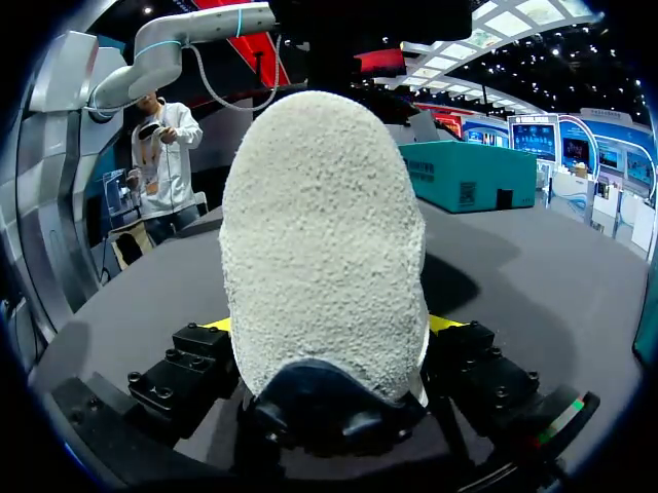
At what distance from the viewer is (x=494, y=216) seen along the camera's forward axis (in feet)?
1.14

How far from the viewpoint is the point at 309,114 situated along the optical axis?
6.2cm

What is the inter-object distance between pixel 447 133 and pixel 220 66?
10.690ft

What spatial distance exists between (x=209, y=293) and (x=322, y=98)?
0.697ft

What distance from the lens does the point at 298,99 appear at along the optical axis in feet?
0.21

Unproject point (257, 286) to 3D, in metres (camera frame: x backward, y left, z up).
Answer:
(-0.062, 0.023, -0.015)

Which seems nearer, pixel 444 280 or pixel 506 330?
pixel 506 330

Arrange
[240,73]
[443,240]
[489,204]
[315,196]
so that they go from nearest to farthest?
[315,196], [443,240], [489,204], [240,73]

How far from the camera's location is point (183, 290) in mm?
202

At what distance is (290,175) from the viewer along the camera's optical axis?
62 millimetres

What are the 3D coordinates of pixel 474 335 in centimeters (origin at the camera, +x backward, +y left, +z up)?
(-6.6, -5.5, -3.9)

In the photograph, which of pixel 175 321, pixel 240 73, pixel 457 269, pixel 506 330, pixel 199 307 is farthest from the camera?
pixel 240 73

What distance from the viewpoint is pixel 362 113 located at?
0.06 meters

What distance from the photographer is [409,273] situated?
2.40 inches

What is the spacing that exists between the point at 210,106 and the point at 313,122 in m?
3.23

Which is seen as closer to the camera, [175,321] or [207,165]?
[175,321]

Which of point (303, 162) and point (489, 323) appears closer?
point (303, 162)

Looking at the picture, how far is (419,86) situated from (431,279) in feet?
20.82

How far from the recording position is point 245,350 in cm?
6.2

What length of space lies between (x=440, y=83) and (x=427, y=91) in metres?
0.53

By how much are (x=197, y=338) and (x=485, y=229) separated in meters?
0.38

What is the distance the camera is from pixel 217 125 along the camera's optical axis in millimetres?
2261

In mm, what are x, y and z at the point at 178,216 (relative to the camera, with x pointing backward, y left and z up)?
(-1046, 914, 119)
